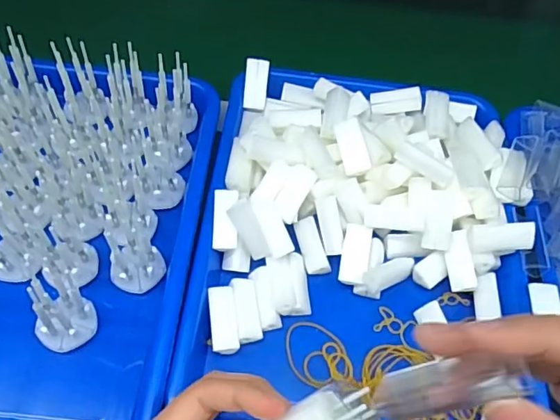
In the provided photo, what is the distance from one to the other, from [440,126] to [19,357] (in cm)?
37.4

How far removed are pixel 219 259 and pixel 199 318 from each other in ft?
0.182

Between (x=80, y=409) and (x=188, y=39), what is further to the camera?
(x=188, y=39)

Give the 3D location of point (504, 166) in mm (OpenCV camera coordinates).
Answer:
(181, -35, 418)

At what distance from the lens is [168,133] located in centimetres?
44.0

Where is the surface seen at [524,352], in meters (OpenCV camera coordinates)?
(0.077, 0.045, 0.163)

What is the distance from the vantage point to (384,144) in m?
0.422

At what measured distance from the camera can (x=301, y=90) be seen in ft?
1.602

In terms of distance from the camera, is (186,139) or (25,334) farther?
(186,139)

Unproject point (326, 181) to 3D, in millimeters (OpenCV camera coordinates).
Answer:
(37, -23, 413)

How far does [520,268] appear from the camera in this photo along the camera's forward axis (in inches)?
15.41

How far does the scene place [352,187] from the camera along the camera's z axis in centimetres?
41.2

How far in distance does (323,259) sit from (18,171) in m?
0.247

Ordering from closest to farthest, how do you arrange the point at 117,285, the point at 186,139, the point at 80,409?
the point at 80,409, the point at 117,285, the point at 186,139

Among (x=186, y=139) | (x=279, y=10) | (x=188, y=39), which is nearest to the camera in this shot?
(x=186, y=139)

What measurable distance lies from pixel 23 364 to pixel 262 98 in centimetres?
28.8

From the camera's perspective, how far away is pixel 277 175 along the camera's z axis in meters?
0.411

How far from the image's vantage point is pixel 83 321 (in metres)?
0.359

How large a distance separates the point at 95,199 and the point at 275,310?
0.164 meters

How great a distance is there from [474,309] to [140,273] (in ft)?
0.826

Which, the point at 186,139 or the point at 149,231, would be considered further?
the point at 186,139

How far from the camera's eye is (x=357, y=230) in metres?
0.404

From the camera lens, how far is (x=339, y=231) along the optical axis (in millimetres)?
405
